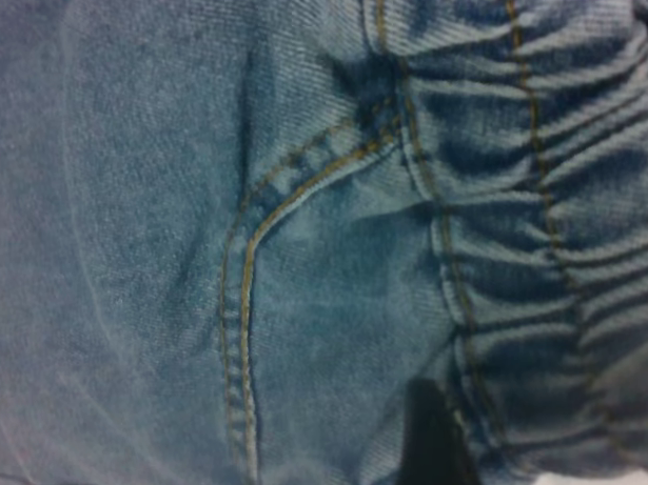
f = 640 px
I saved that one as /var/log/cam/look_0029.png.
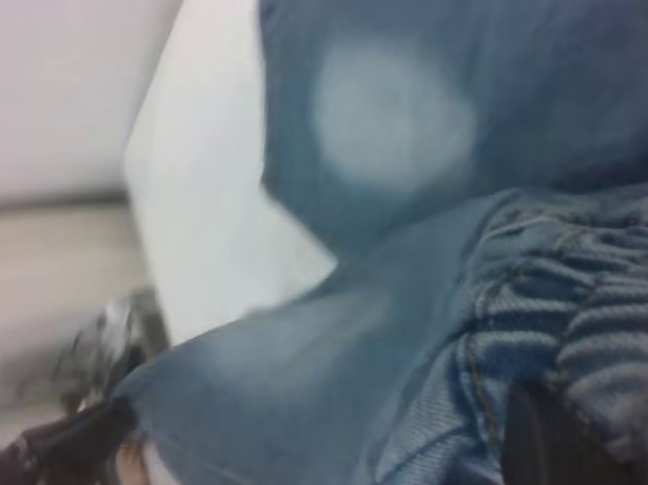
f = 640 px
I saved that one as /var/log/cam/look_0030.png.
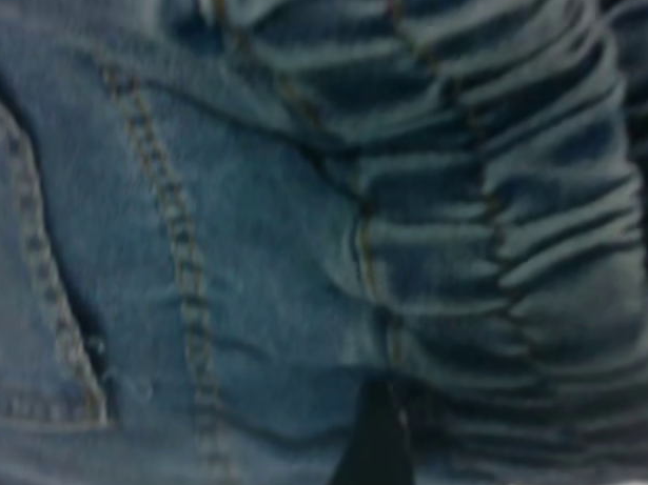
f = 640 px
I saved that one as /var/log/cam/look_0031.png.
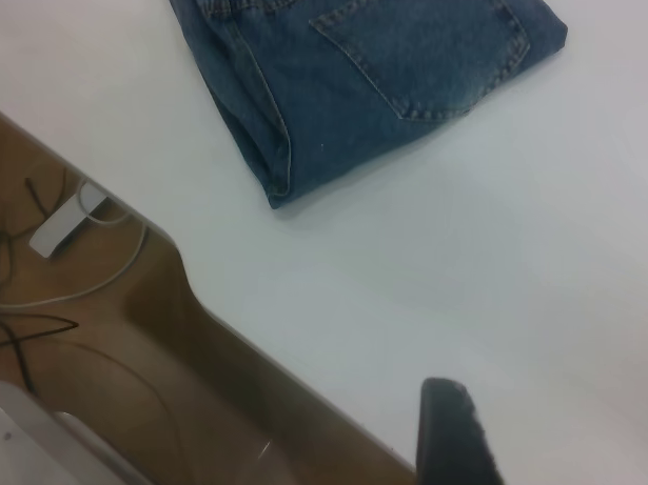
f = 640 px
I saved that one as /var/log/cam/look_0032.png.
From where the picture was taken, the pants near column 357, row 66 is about 0.47 meters away.
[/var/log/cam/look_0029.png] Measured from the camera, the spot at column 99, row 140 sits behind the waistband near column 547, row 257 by 0.05 meters.
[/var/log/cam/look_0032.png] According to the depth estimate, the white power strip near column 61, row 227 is 1.28 meters from the camera.
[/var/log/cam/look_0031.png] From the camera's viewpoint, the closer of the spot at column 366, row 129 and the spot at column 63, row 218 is the spot at column 366, row 129.
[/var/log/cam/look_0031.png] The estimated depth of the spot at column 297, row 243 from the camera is 0.14 meters.
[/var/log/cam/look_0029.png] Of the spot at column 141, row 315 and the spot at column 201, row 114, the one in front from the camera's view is the spot at column 201, row 114.
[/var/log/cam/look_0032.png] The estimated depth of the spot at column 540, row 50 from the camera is 0.46 meters.
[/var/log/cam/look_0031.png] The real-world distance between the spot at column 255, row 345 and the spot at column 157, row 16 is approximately 0.08 meters.
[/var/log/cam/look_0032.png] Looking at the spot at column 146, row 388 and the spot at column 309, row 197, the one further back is the spot at column 146, row 388.
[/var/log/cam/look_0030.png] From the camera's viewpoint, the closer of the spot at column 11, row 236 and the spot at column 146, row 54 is the spot at column 146, row 54.
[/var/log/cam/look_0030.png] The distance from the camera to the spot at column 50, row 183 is 1.09 meters.
